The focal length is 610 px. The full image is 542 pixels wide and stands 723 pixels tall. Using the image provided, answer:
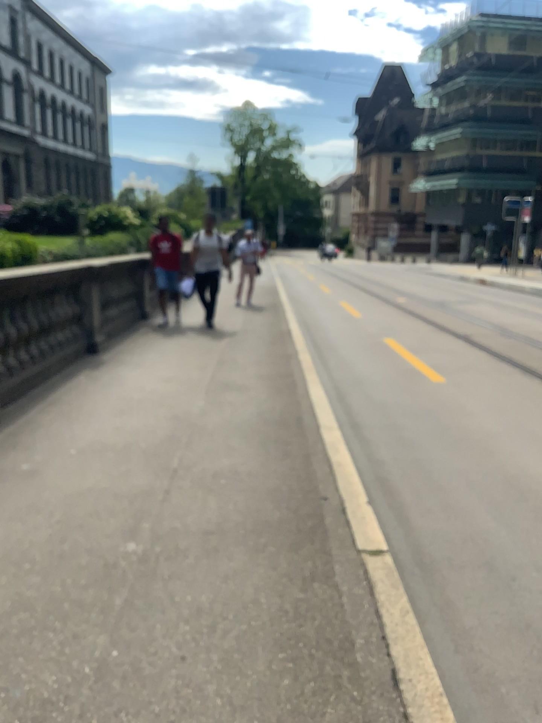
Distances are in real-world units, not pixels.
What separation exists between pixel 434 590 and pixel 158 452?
1.89 m

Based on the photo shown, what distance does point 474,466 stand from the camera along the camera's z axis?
4.07 metres

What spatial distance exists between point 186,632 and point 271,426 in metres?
2.30

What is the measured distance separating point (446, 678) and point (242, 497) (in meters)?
1.41

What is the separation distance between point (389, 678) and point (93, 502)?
1736 millimetres

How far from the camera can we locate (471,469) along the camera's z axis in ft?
13.2

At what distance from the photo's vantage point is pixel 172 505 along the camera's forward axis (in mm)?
3127

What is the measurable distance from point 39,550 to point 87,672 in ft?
2.72

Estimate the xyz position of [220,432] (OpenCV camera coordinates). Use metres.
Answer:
(-0.34, 0.54, 4.23)

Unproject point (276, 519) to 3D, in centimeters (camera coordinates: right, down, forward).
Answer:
(3, 82, 301)

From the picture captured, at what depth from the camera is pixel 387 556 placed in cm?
275

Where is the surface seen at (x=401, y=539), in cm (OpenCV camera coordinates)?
(66, 93, 306)

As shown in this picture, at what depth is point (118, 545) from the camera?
2.73 meters

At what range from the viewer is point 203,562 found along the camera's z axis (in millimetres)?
2613

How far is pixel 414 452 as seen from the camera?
167 inches

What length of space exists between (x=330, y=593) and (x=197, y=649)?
597mm

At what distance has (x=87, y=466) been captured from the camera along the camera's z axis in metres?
3.56

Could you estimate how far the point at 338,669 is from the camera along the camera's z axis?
2.02 m
